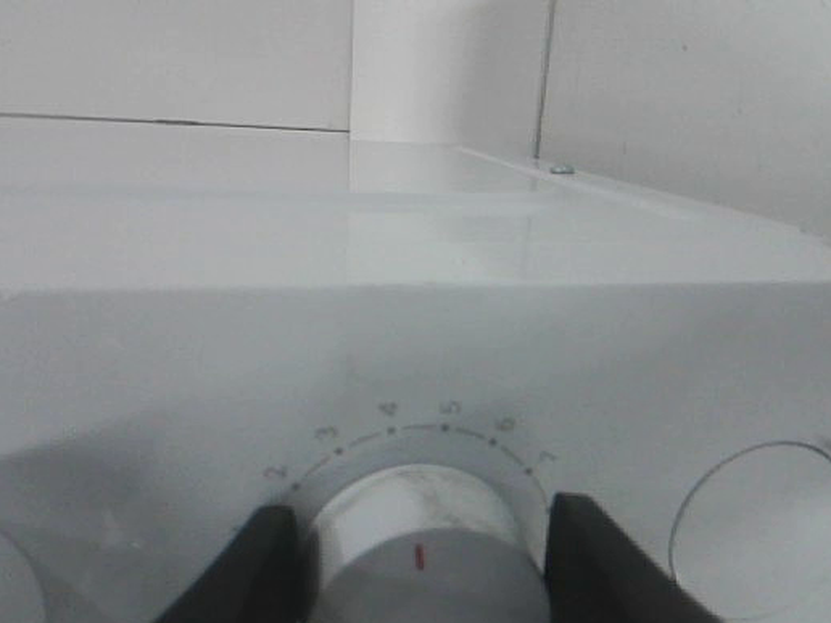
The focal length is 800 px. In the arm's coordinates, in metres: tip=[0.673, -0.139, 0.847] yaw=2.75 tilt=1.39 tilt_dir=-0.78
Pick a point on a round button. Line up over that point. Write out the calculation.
Round button: pixel (759, 532)
Going straight down, the gripper lands at: (413, 565)
Gap right in the picture ≈ 0.003 m
Gap up in the picture ≈ 0.003 m
Picture right, in the arm's axes = (cos(yaw), sin(yaw)) = (cos(2.75), sin(2.75)) = (-0.924, 0.382)
Picture up, in the arm's axes = (-sin(yaw), cos(yaw)) = (-0.382, -0.924)
Move = gap right × picture right + gap up × picture up = 0.003 × (-0.924, 0.382) + 0.003 × (-0.382, -0.924) = (-0.004, -0.002) m
New position = tip + move = (0.673, -0.139) + (-0.004, -0.002) = (0.669, -0.141) m
Length of the move = √((-0.004)² + (-0.002)²) = 0.004 m
Lined up to begin with (within 0.02 m)? 0.004 < 0.02, so yes
